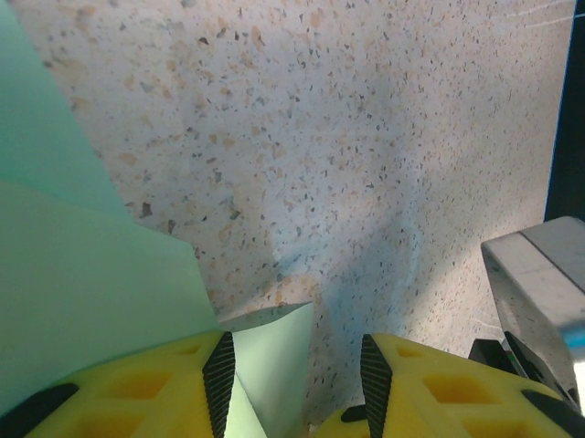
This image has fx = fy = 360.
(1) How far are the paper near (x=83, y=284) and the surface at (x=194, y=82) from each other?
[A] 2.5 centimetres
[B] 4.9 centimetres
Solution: B
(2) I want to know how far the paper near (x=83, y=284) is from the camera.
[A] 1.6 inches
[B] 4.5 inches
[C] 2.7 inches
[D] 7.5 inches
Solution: C
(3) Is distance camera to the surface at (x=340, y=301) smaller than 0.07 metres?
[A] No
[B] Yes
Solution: A
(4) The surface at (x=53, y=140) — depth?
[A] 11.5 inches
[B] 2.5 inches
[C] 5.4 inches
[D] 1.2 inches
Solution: B
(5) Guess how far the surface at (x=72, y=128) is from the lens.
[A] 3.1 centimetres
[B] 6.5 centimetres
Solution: B
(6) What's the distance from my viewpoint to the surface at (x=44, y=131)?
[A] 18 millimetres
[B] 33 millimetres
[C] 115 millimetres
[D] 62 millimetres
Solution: D
